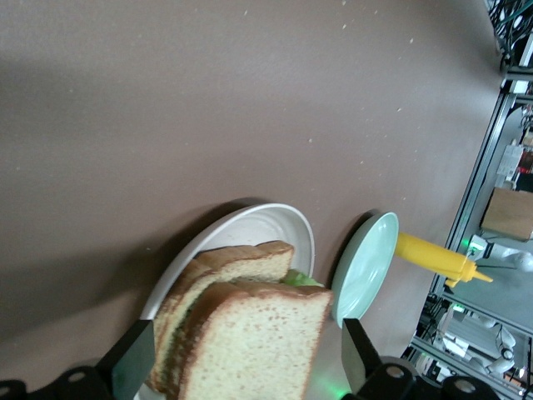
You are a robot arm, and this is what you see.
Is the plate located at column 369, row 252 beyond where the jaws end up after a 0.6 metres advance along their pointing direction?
no

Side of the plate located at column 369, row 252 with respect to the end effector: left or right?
right

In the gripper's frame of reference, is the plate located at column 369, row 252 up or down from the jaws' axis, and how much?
down by 0.056 metres

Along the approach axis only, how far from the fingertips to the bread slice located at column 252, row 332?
0.055 metres

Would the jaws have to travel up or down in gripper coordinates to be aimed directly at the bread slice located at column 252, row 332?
down

